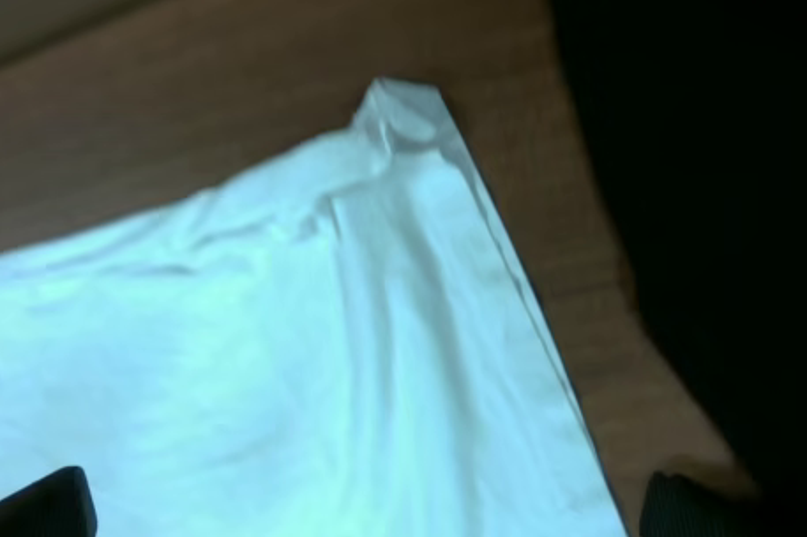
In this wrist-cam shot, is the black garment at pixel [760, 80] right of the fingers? yes
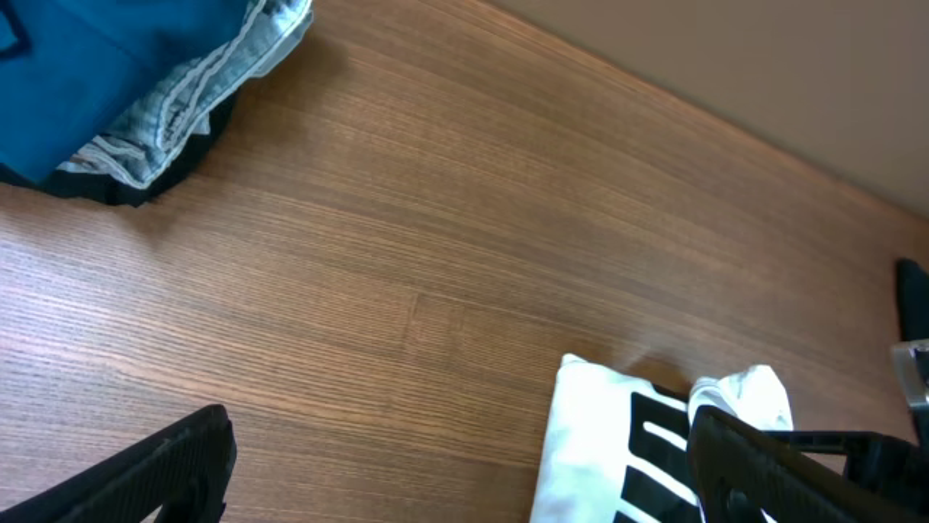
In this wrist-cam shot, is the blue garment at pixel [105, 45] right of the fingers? no
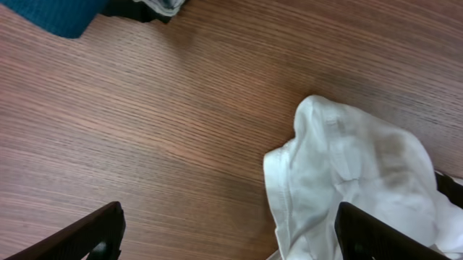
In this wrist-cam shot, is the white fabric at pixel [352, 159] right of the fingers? yes
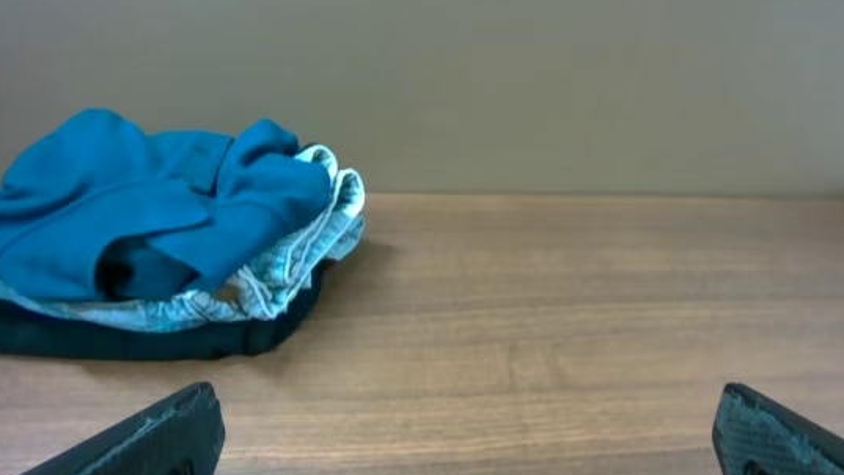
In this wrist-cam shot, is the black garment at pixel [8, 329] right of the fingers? no
